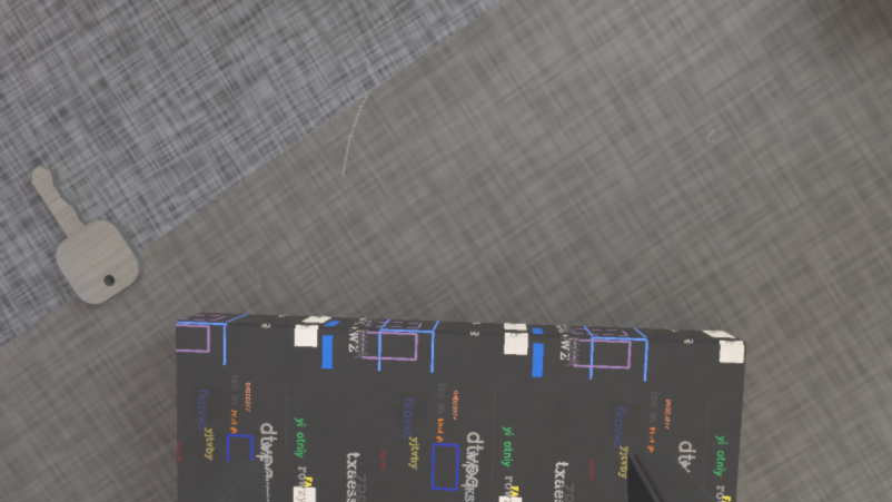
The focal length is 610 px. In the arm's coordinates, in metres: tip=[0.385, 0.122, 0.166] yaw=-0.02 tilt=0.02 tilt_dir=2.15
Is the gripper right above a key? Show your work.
Key: pixel (89, 246)
Spot straight below the gripper: (463, 385)
Error right in the picture: about -0.126 m
Error up in the picture: about 0.046 m
Picture right, in the arm's axes = (cos(yaw), sin(yaw)) = (cos(-0.02), sin(-0.02)) = (1.000, -0.020)
Picture up, in the arm's axes = (-sin(yaw), cos(yaw)) = (0.020, 1.000)
Move = error right * picture right + error up * picture up = -0.126 * (1.000, -0.020) + 0.046 * (0.020, 1.000) = (-0.125, 0.049) m
New position = tip + move = (0.385, 0.122) + (-0.125, 0.049) = (0.260, 0.171) m
Length of the move = sqrt((-0.125)^2 + 0.049^2) = 0.134 m
Lined up (within 0.02 m)? 0.134 >= 0.02, so no
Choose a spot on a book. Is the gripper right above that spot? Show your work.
Book: pixel (453, 420)
Spot straight below the gripper: (463, 385)
Error right in the picture: about -0.004 m
Error up in the picture: about -0.011 m
Picture right, in the arm's axes = (cos(yaw), sin(yaw)) = (cos(-0.02), sin(-0.02)) = (1.000, -0.020)
Picture up, in the arm's axes = (-sin(yaw), cos(yaw)) = (0.020, 1.000)
Move = error right * picture right + error up * picture up = -0.004 * (1.000, -0.020) + (-0.011) * (0.020, 1.000) = (-0.004, -0.011) m
New position = tip + move = (0.385, 0.122) + (-0.004, -0.011) = (0.381, 0.111) m
Length of the move = sqrt((-0.004)^2 + (-0.011)^2) = 0.012 m
Lined up (within 0.02 m)? 0.012 < 0.02, so yes
